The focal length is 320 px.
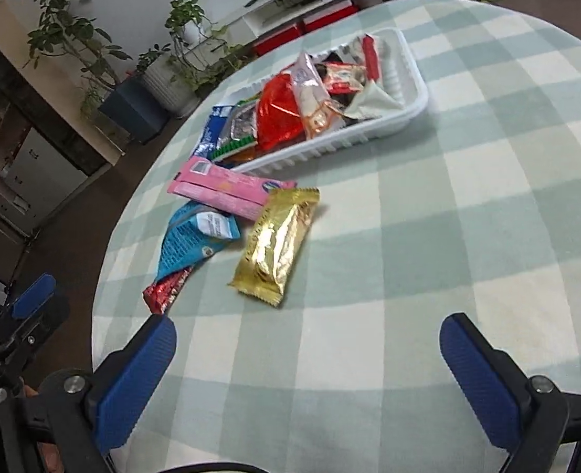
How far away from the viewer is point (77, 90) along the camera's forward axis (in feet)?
7.659

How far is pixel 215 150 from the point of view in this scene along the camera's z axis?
0.360 metres

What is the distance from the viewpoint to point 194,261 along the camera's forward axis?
29.2 centimetres

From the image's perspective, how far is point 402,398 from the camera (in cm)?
14.3

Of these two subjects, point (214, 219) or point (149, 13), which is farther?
point (149, 13)

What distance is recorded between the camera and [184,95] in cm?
211.0

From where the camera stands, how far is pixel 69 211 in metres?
3.066

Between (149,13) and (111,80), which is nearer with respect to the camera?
(149,13)

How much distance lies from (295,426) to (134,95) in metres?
2.556

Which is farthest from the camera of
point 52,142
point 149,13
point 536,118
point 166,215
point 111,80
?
point 52,142

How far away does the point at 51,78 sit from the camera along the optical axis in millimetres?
2095

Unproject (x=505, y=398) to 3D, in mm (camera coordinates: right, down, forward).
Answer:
(53, 41, 60)

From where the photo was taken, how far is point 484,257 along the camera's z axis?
15.8cm

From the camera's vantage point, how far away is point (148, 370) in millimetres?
86

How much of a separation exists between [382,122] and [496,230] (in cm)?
11.7

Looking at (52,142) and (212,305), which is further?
(52,142)

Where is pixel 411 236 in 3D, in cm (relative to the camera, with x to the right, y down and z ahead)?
(7.6, 0.1, 19.3)

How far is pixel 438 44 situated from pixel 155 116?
2470 mm

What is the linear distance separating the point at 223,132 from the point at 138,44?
242.4cm

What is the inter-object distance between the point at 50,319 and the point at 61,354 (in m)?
2.008

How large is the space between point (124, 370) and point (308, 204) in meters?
0.183

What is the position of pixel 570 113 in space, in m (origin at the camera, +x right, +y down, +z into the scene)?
(0.212, -0.091, 0.161)

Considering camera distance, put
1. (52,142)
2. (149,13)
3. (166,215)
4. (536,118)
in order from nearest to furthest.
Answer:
(536,118) → (166,215) → (149,13) → (52,142)
